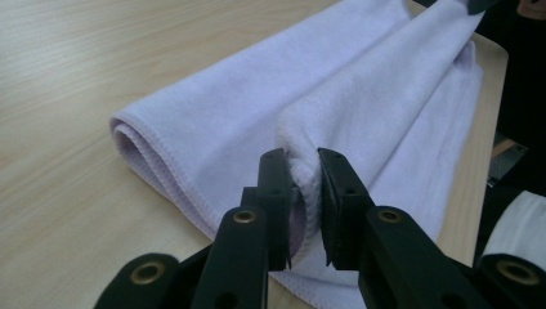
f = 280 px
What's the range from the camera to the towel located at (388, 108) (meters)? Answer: Somewhere near 0.196 meters.
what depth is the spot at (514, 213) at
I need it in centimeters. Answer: Approximately 28.5 centimeters.
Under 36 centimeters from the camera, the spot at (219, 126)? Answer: yes
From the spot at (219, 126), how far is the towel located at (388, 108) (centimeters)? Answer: Estimated: 11.8 centimeters.
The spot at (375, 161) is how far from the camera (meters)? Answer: It's about 0.173 meters away.
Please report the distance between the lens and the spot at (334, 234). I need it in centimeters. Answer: 7.7 centimeters from the camera.
